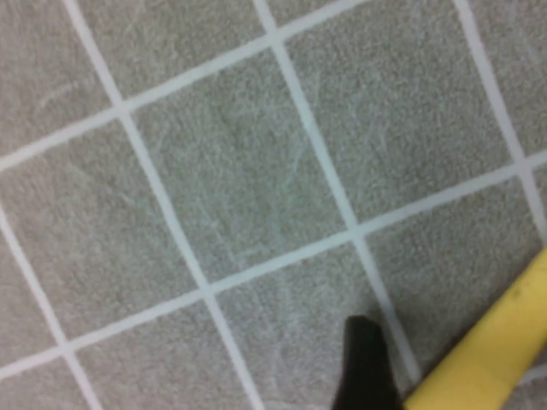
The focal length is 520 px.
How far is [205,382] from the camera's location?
0.14 m

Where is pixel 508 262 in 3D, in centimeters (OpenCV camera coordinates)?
(5.7, 1.1, 12.5)

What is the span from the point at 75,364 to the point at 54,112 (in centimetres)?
6.4

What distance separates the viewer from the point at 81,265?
0.13m

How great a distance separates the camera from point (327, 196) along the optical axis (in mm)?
125

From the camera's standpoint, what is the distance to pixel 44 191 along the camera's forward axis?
0.425 ft

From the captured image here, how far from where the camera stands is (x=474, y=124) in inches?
4.77

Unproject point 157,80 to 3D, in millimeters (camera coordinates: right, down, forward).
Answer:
(-27, -32, 124)

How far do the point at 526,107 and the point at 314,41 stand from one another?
0.166 ft

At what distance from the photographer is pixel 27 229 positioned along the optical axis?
0.13 metres

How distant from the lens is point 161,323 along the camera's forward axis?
0.436ft

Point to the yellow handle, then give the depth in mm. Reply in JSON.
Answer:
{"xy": [491, 346], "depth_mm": 119}

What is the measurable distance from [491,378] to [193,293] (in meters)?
0.07

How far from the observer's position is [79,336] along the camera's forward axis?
135mm
